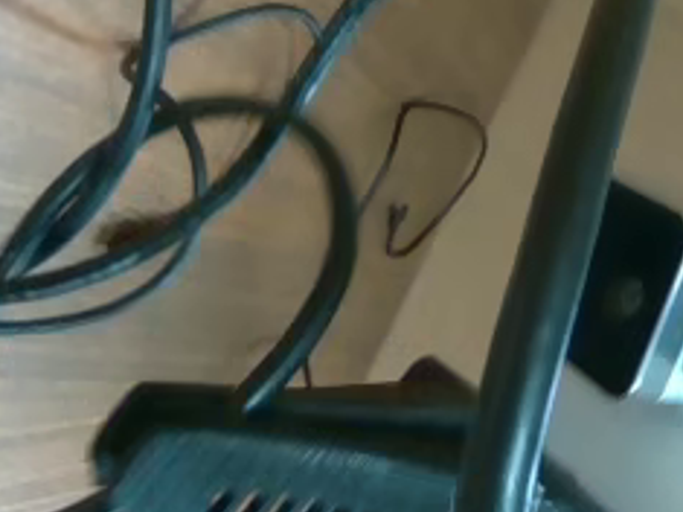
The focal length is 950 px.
How far would I have to move to get from the surface at column 135, row 202 to the surface at column 335, row 68 in a straight line?
about 18.4 centimeters
Looking at this photo, is the surface at column 460, row 248 or the surface at column 335, row 68 farther from where the picture was taken?
the surface at column 460, row 248
Report the point-to-point distance between the surface at column 460, row 248 and the surface at column 283, row 446.
about 84.6 centimeters
How far is the surface at column 97, row 365 from the surface at column 280, row 30?
about 21.4 centimeters
What's the depth of the surface at column 283, row 446 in this frame?
about 14.9 centimeters
130 centimeters: is the surface at column 56, row 493 farther than that from the camera?
no
Estimate how far from the lens the surface at column 280, row 30 is.
about 54.8 centimeters
